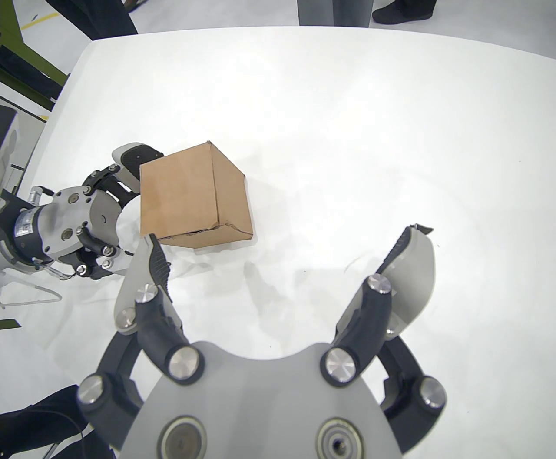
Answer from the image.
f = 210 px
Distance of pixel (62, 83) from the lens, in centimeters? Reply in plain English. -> Relative to the camera, pixel (62, 83) sits at a depth of 47.6 centimeters.
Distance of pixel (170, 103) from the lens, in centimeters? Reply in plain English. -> Relative to the camera, pixel (170, 103) sits at a depth of 32.1 centimeters.
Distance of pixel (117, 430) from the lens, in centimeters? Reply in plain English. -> Relative to the camera, pixel (117, 430) sits at a depth of 5.2 centimeters.
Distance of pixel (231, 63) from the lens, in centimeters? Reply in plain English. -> Relative to the camera, pixel (231, 63) sits at a depth of 30.2 centimeters.
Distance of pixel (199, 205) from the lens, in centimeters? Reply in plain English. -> Relative to the camera, pixel (199, 205) sits at a depth of 17.7 centimeters.
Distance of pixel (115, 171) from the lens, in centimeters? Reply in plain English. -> Relative to the camera, pixel (115, 171) sits at a depth of 20.5 centimeters.
